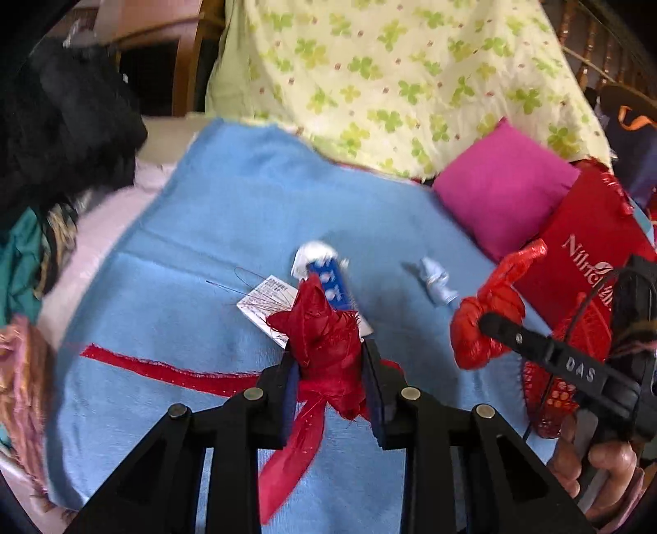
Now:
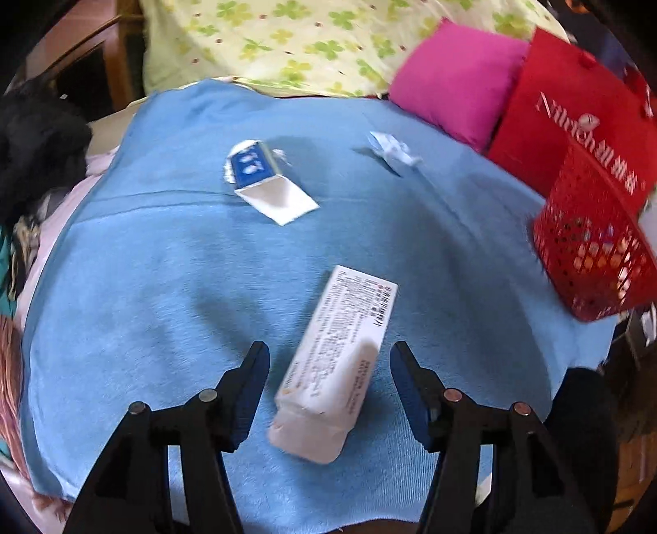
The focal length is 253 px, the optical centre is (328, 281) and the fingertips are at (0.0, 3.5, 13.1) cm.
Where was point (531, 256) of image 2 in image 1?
[519, 391]
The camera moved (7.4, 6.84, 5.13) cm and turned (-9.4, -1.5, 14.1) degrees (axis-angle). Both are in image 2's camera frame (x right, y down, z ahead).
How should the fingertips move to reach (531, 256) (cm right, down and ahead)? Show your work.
Match in image 1: (519, 391)
Lens distortion: too large to triangulate
Depth ≈ 22.2 cm
Right of the camera ≈ 23.7 cm
Down from the camera ≈ -2.9 cm
From the fingertips = (right, down, depth) - fingertips = (23.7, -2.9, 22.2) - (0.0, 3.5, 13.1) = (23.7, -6.4, 9.1) cm
If I closed now, would that point be between the fingertips? no
